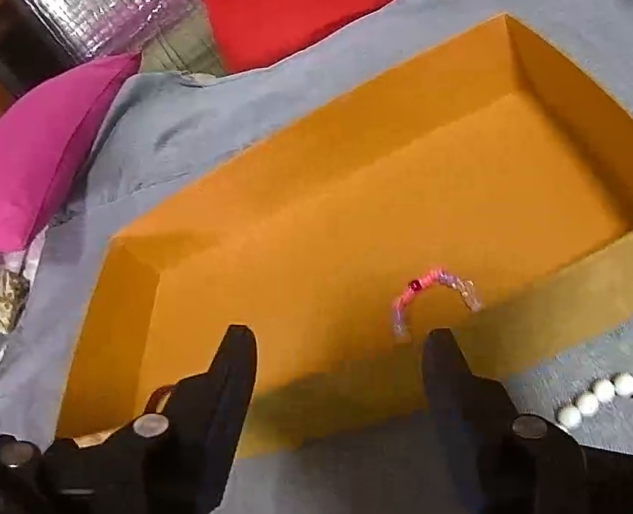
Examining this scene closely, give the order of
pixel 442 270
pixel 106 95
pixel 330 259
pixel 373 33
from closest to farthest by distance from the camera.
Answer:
pixel 442 270
pixel 330 259
pixel 373 33
pixel 106 95

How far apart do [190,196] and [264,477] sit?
221 millimetres

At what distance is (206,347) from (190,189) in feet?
0.40

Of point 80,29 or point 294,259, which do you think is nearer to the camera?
point 294,259

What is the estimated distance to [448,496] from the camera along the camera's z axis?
178 mm

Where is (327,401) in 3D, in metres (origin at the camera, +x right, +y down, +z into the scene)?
(0.004, 0.062, 0.194)

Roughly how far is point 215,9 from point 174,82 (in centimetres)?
19.8

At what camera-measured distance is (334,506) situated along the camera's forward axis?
20.4cm

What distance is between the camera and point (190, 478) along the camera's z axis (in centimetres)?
7.3

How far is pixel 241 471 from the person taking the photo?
0.24 m

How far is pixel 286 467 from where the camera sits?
23.1cm

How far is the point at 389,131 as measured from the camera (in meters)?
0.32

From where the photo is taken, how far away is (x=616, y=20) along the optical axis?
275 mm

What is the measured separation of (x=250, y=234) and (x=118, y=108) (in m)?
0.40

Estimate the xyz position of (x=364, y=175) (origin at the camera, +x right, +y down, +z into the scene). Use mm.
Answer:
(35, -60, 339)

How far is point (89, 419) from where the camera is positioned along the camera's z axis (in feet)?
0.95

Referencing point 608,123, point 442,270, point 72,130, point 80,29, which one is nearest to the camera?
point 608,123

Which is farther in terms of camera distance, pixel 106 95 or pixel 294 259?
pixel 106 95

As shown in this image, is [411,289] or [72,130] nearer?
[411,289]

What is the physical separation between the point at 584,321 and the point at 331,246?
0.595 ft

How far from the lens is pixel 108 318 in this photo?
0.35 metres

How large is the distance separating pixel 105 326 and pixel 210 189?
13.9 centimetres

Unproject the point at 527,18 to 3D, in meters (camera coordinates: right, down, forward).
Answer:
(0.192, -0.215, 0.354)
